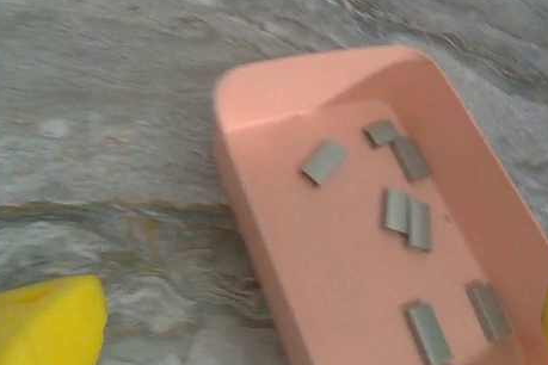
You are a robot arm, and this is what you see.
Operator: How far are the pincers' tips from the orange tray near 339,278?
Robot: Estimated at 133mm.
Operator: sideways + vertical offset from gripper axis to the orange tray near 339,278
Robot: Shift 8mm right and 87mm down.
